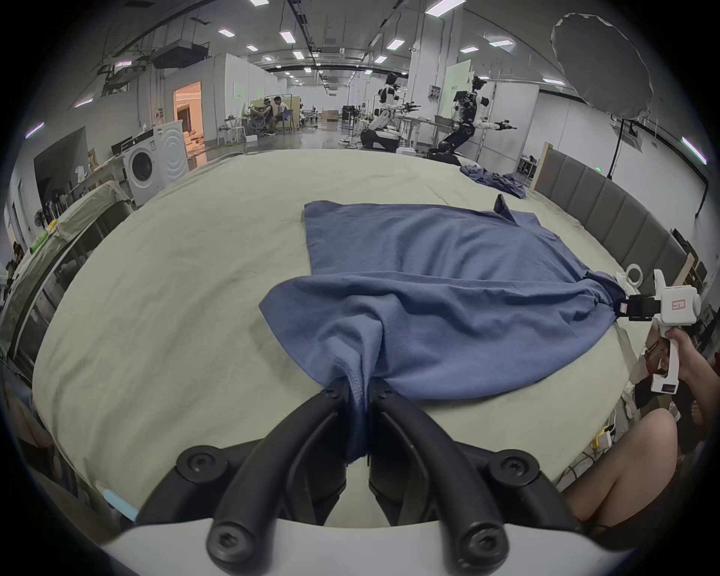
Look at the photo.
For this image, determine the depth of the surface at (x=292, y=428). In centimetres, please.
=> 6.7
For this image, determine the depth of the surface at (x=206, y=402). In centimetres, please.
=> 11.6
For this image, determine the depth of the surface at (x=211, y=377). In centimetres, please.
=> 13.0
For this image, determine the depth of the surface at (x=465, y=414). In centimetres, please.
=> 13.2
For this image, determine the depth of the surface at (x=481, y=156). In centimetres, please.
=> 274.5
